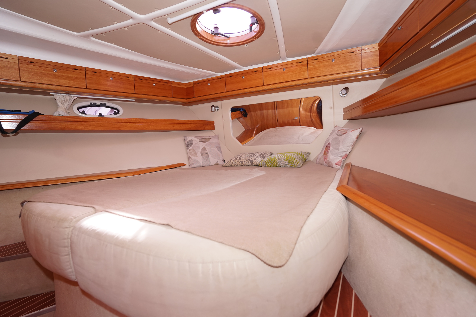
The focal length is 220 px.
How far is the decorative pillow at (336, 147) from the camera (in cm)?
184.9
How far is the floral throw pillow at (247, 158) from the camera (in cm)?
232.7
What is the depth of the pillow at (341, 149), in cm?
184.9
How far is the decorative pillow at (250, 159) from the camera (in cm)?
232.7
